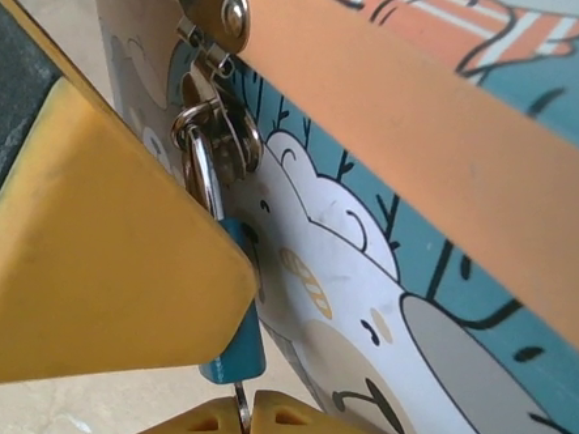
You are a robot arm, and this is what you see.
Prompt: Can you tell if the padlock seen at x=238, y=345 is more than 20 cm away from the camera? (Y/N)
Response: N

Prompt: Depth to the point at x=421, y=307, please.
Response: 5.8 cm

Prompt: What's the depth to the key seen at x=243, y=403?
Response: 8.5 cm

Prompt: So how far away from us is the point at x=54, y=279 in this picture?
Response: 5.4 cm

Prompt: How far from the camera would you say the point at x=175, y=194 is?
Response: 6.1 cm

